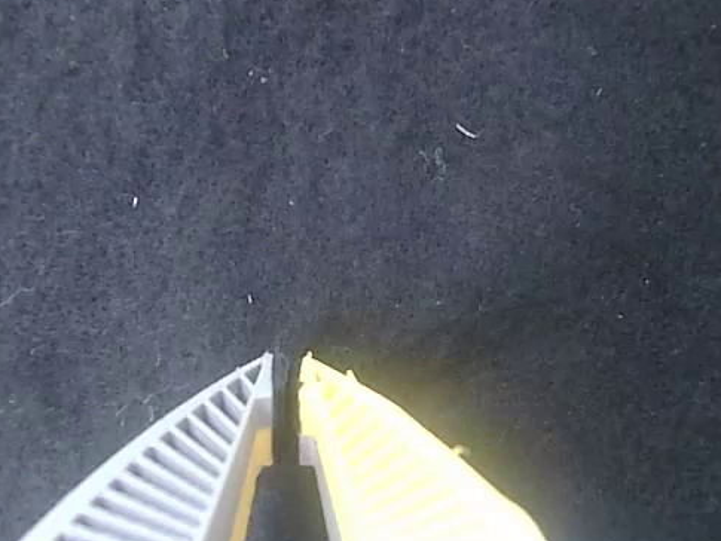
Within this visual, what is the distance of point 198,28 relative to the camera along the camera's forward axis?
0.448 feet

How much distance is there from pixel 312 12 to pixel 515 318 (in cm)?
7.3

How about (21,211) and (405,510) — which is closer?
(405,510)

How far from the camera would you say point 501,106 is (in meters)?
0.14

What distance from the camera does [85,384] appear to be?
133 mm

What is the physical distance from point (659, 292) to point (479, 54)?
0.06m

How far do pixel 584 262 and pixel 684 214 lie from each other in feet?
0.07

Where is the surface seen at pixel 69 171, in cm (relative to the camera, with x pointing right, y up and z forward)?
(-5.9, 2.0, 13.5)

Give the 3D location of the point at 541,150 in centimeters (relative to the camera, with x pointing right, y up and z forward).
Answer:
(3.6, 2.4, 13.5)

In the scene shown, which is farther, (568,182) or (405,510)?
(568,182)

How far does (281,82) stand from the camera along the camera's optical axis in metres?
0.14

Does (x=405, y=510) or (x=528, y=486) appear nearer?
(x=405, y=510)

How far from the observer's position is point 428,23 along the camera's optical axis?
13.6 centimetres

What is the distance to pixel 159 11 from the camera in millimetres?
137

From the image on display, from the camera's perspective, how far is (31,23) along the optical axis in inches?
5.40

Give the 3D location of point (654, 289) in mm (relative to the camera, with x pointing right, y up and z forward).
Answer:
(57, -4, 133)

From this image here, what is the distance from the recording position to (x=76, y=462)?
13.2 cm

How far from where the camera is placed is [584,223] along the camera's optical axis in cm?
13.4

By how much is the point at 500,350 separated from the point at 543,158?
3.9 cm
